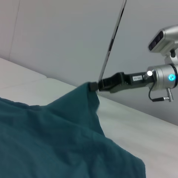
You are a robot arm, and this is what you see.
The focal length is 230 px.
### If I'm looking through this camera, how far away is the point at column 138, row 130? (in centimetres)
59.1

### How far back from the lens is the point at column 126, row 34? (in centimetres)
72.6

### Tell me which of the point at column 144, row 133 and the point at column 101, row 78 sits nearer to the lens.
point at column 144, row 133

### What distance separates the panelled wall @ column 57, row 37 from the point at column 126, row 34? (in centimetres)
24.6

### Say the depth of the panelled wall @ column 57, row 37. (in centimetres)
80.9

### I want to know how far the point at column 145, row 94 is from the camera. (in centimetres)
75.1

### Estimate the camera's range to the point at column 162, row 60. (in centimetres)
70.9

